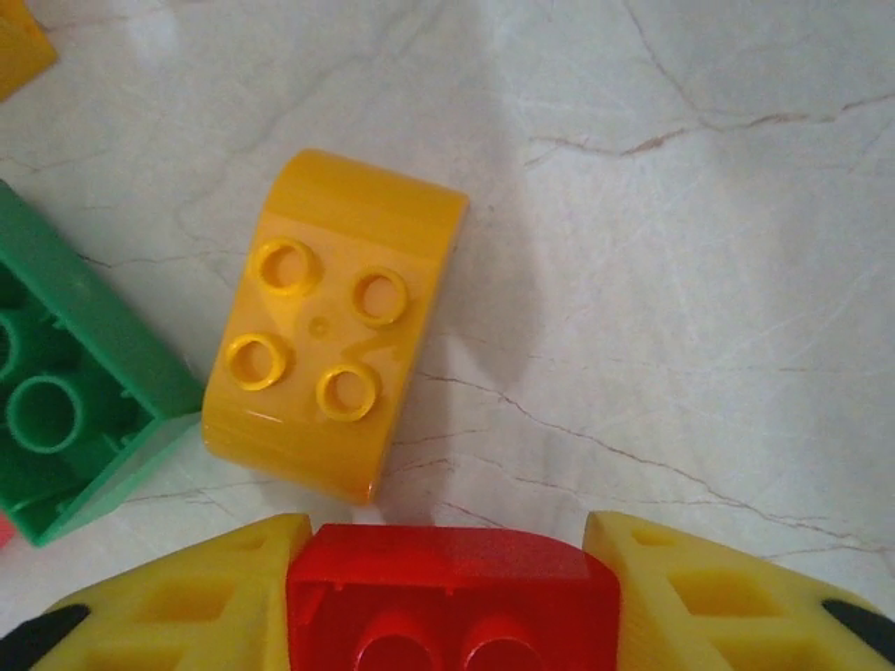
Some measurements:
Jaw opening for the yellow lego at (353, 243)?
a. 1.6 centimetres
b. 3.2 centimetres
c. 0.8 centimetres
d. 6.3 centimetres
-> b
